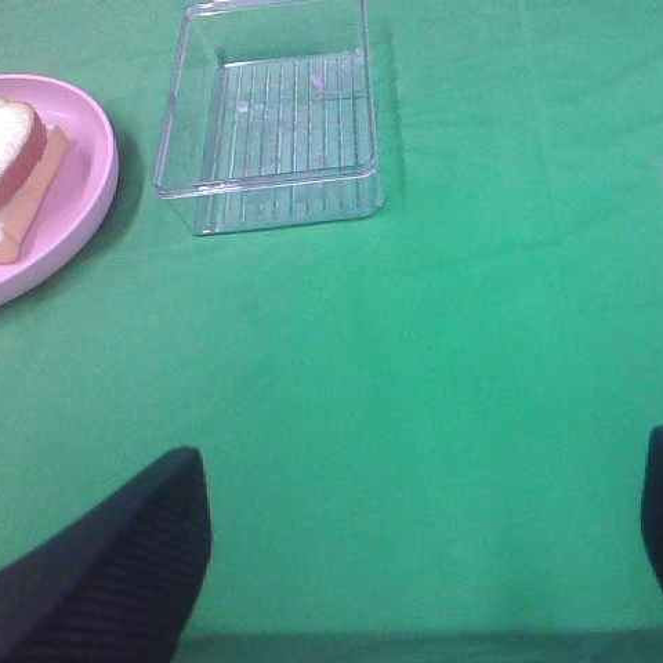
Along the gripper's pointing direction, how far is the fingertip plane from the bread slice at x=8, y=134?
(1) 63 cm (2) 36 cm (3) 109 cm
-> 2
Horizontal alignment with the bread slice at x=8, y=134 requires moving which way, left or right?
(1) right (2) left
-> 2
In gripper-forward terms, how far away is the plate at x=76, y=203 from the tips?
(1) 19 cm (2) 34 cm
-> 2
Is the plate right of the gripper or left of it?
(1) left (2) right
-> 1
